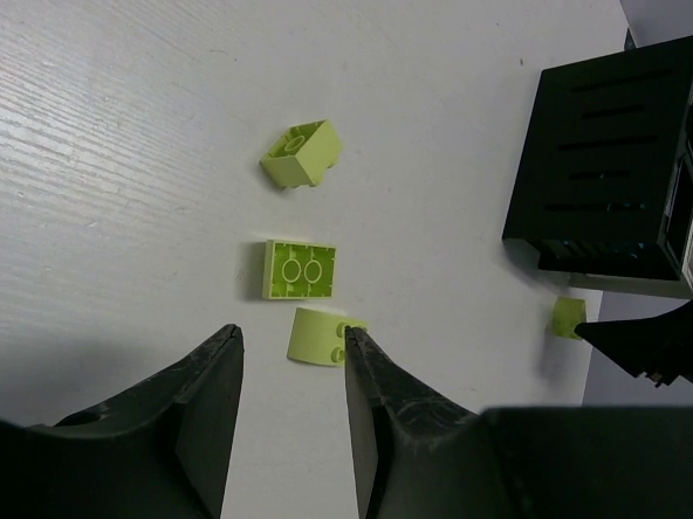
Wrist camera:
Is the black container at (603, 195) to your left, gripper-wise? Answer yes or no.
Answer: no
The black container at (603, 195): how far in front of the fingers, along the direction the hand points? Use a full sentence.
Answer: In the pointing direction, the distance still to close between the jaws and the black container at (603, 195) is 23.7 centimeters.
